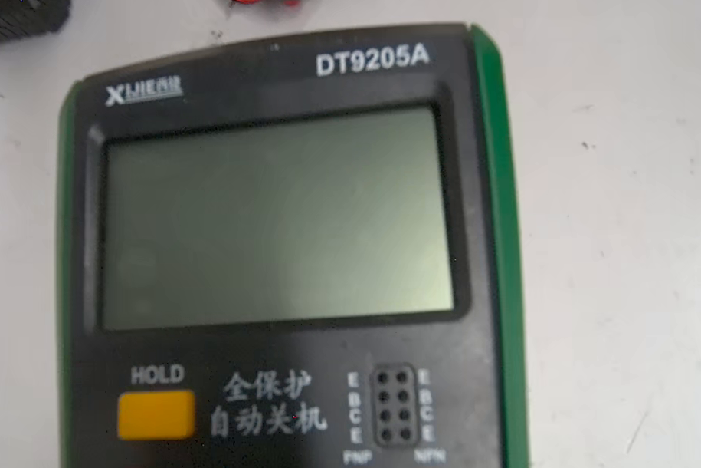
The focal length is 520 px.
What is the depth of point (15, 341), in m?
0.289
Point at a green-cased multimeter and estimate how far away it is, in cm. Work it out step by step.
Position in the image: (283, 323)
Edges: (62, 396), (518, 395)
Apparent span = √((518 − 62)² + (396 − 395)²) = 456 px
Real span ≈ 7.5 cm
Distance from the camera = focal length × real span ÷ apparent span = 520 × 7.5 ÷ 456 = 8.6 cm
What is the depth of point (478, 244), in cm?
8.2
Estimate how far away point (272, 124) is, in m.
0.091
